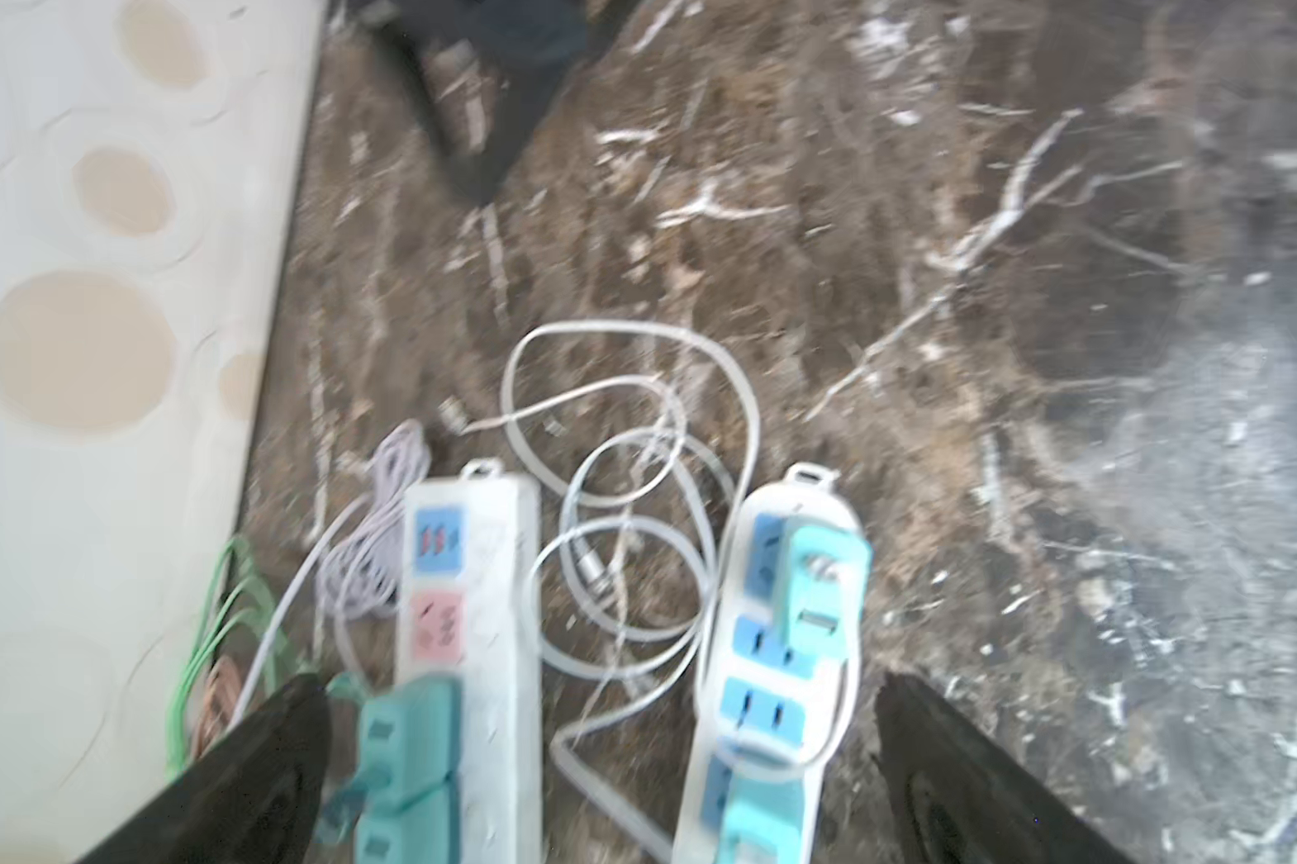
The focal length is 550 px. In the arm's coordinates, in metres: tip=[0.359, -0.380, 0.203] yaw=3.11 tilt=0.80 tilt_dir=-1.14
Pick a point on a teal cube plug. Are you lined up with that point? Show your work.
Teal cube plug: at (406, 719)
Going straight down, the gripper lands at: (765, 593)
Offset right in the image: about -0.152 m
Offset up in the image: about -0.053 m
Image right, in the arm's axes = (cos(yaw), sin(yaw)) = (cos(3.11), sin(3.11)) = (-1.000, 0.032)
Image up, in the arm's axes = (-sin(yaw), cos(yaw)) = (-0.032, -1.000)
Move = offset right * image right + offset up * image up = -0.152 * (-1.000, 0.032) + (-0.053) * (-0.032, -1.000) = (0.154, 0.048) m
Goal = tip + move = (0.359, -0.380) + (0.154, 0.048) = (0.513, -0.332) m
Length of the move = sqrt(0.154^2 + 0.048^2) = 0.161 m
Lined up (within 0.02 m)? 0.161 >= 0.02, so no
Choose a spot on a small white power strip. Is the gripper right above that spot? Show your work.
Small white power strip: at (472, 516)
Going straight down, the gripper lands at: (765, 593)
Offset right in the image: about -0.155 m
Offset up in the image: about 0.031 m
Image right, in the arm's axes = (cos(yaw), sin(yaw)) = (cos(3.11), sin(3.11)) = (-1.000, 0.032)
Image up, in the arm's axes = (-sin(yaw), cos(yaw)) = (-0.032, -1.000)
Move = offset right * image right + offset up * image up = -0.155 * (-1.000, 0.032) + 0.031 * (-0.032, -1.000) = (0.154, -0.036) m
Goal = tip + move = (0.359, -0.380) + (0.154, -0.036) = (0.513, -0.416) m
Length of the move = sqrt(0.154^2 + (-0.036)^2) = 0.158 m
Lined up (within 0.02 m)? 0.158 >= 0.02, so no
